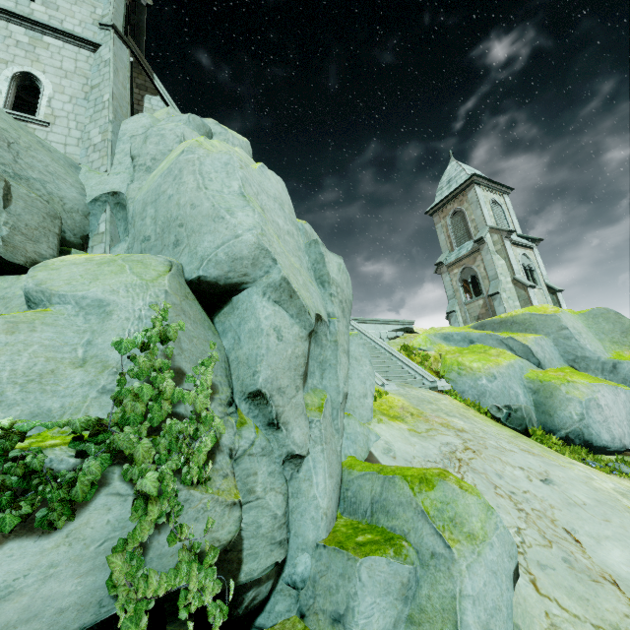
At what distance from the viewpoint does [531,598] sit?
4371mm

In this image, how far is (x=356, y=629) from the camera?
4035 mm

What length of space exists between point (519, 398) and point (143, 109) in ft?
71.8

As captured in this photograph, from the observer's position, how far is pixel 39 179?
7777 millimetres

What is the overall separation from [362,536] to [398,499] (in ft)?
2.57

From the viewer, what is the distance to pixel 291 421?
4.89 meters

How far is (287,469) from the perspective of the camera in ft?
16.2

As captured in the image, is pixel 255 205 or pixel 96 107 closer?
pixel 255 205

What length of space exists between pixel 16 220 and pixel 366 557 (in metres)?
8.68

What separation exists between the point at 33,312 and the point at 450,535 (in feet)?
19.6

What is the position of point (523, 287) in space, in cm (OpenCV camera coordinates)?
(1571, -204, 2377)

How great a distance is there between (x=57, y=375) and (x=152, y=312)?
104 centimetres

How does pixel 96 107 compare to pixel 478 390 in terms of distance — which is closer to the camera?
pixel 96 107

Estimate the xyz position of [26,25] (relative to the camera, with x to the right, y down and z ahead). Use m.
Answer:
(-9.98, -10.02, 10.88)

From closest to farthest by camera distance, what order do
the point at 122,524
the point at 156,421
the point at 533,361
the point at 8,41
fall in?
the point at 122,524 → the point at 156,421 → the point at 8,41 → the point at 533,361

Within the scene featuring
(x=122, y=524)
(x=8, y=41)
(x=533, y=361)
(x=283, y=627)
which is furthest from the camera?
(x=533, y=361)

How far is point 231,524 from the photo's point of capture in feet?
11.1

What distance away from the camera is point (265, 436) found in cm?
477

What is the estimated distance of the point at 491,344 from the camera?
53.3 ft

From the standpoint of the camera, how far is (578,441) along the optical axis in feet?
39.2

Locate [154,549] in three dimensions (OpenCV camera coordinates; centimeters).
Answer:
(-138, 201, 269)

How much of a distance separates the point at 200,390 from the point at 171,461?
78cm
